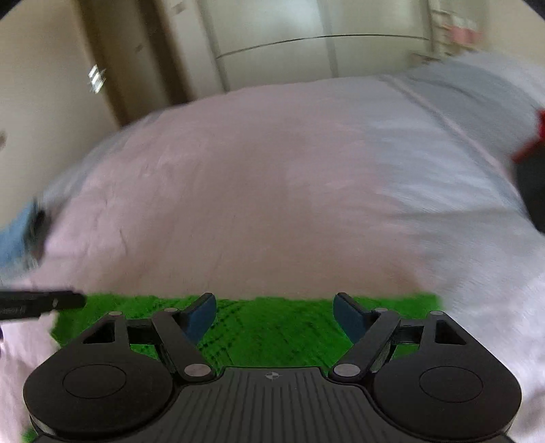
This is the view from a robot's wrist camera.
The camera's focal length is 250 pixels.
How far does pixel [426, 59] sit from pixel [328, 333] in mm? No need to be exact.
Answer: 1701 mm
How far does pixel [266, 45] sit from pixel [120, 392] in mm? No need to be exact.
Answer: 1951 mm
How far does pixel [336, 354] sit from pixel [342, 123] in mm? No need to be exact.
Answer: 466 mm
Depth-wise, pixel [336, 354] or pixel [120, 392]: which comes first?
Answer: pixel [120, 392]
